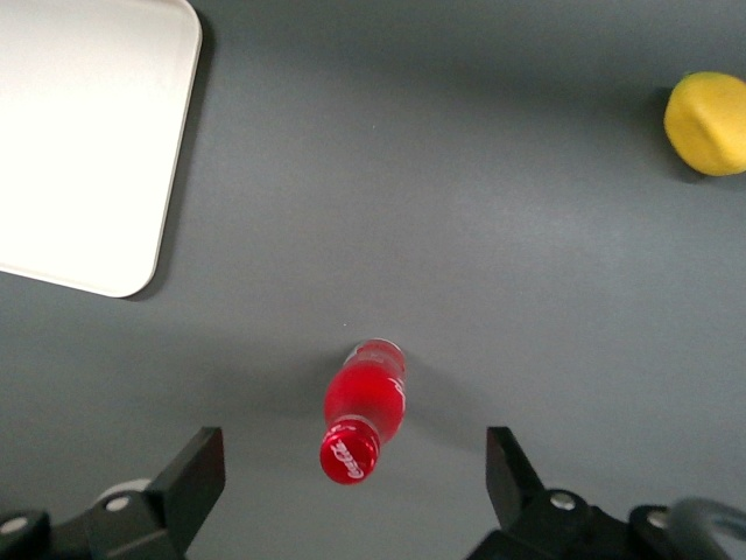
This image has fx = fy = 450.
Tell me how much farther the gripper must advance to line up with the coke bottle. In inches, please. 3.6 inches.
